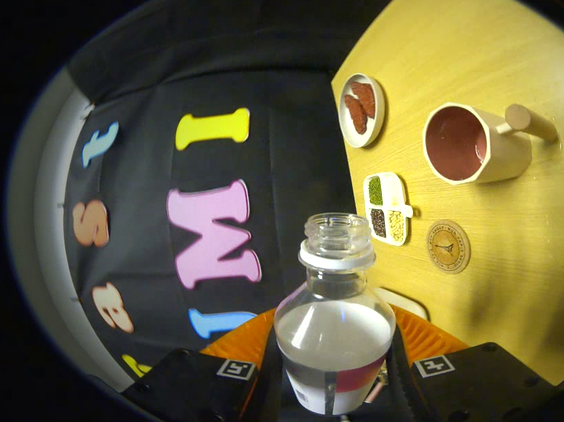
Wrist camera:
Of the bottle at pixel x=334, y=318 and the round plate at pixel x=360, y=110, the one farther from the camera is the round plate.
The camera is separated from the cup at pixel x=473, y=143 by 163 millimeters.
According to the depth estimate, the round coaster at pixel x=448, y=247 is 251 millimeters from the camera.
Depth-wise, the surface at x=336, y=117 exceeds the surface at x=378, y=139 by 337 millimeters.
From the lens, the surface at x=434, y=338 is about 72 millimeters away.
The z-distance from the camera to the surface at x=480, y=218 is 191 millimeters.
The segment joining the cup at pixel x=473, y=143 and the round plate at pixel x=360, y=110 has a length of 337 millimeters.
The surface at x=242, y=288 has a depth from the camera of 679 millimeters.
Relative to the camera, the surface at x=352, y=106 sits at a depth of 482 millimeters.
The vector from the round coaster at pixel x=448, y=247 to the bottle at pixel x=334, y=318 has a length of 268 millimeters.
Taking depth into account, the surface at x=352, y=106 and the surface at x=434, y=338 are 561 millimeters apart.
